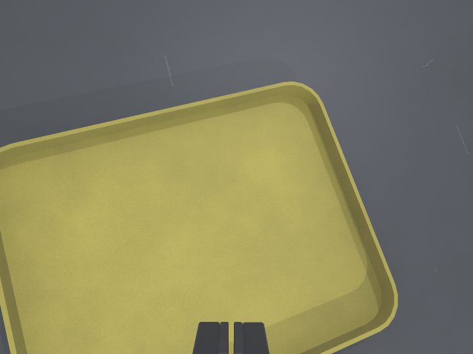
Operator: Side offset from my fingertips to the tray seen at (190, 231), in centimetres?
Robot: Left 2.4cm
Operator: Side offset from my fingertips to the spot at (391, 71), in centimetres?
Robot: Right 11.7cm
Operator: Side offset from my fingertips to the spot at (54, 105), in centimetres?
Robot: Left 10.5cm
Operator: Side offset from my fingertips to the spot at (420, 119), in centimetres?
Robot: Right 13.6cm
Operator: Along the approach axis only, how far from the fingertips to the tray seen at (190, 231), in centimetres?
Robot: 12.3cm
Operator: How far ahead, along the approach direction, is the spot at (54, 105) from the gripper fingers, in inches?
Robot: 5.2in
